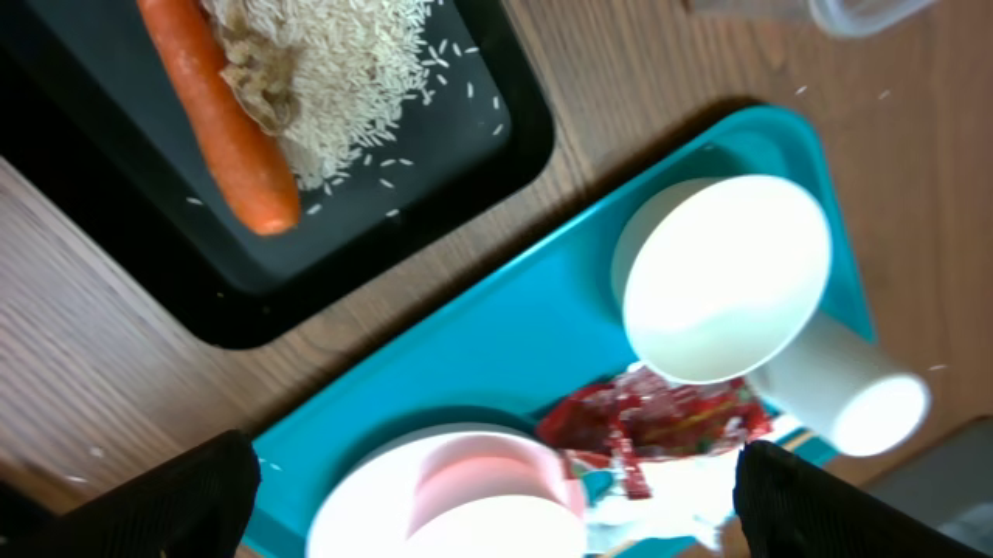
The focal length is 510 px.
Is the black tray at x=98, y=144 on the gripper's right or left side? Left.
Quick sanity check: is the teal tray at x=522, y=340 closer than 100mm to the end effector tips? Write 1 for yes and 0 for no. 0
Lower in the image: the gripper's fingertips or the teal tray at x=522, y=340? The gripper's fingertips.
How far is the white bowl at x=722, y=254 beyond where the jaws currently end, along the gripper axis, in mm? 198mm.
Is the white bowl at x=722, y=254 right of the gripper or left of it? Right.
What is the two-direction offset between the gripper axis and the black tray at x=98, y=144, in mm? 175mm to the left; 29mm up.
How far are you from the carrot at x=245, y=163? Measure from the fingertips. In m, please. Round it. 0.18m.
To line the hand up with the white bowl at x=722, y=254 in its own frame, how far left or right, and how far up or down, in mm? 130mm to the right; 43mm down.
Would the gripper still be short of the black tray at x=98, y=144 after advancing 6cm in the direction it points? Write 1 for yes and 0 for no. 1
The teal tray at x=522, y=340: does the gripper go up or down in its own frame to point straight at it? Down.
